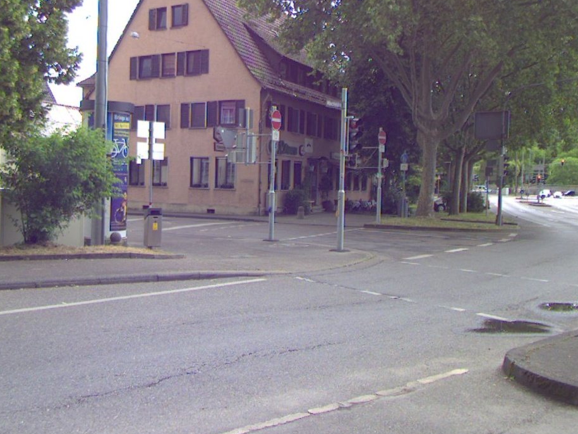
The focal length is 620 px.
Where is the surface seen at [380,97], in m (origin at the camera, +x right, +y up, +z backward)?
(5.63, 7.28, -40.29)

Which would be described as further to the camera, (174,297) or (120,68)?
(120,68)

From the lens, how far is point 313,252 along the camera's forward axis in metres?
14.9

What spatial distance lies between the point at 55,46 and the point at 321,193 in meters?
30.3

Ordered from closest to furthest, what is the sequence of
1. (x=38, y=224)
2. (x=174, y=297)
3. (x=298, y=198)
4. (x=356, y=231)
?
(x=174, y=297)
(x=38, y=224)
(x=356, y=231)
(x=298, y=198)

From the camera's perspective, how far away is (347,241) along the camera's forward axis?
61.3 ft

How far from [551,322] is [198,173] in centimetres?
2752

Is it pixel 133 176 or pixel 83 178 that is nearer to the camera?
pixel 83 178

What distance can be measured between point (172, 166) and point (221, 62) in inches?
243

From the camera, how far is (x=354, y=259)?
44.4 ft

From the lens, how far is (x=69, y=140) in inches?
459

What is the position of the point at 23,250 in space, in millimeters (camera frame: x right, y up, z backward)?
(-4693, -582, -10465)

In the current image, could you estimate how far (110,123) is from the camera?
1749 cm

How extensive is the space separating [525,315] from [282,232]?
13.6 metres

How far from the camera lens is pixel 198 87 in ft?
110

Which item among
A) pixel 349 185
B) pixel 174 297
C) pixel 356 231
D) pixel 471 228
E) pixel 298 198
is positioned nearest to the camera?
pixel 174 297

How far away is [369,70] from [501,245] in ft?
68.5

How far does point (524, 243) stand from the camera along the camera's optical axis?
20.1 m

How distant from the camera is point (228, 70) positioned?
32.8 meters

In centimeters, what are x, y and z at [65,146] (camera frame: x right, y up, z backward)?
(-430, 130, -1145)

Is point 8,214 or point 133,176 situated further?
point 133,176

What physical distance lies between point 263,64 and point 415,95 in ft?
30.0

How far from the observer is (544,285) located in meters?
11.1
